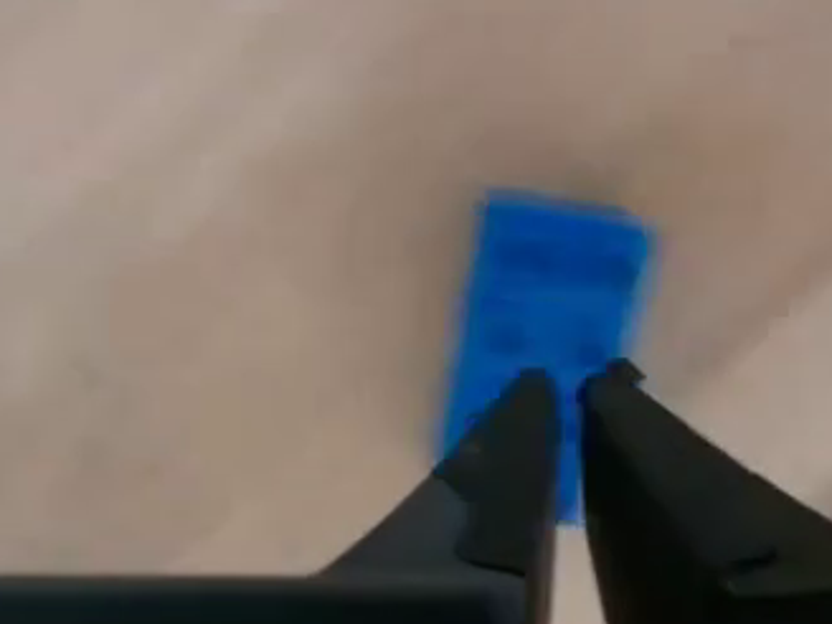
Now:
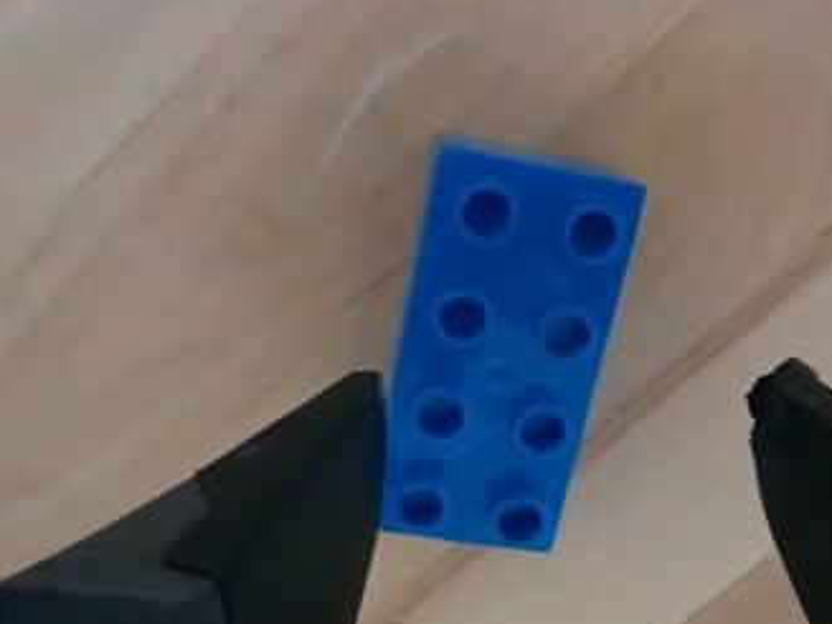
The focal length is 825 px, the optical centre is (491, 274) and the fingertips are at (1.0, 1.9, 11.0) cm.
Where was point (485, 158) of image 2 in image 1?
[523, 209]
